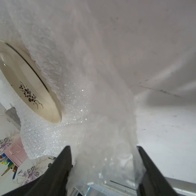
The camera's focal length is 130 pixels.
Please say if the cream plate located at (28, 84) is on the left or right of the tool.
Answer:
For the cream plate located at (28, 84), it's left.
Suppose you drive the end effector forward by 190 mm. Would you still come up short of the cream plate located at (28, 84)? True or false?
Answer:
false
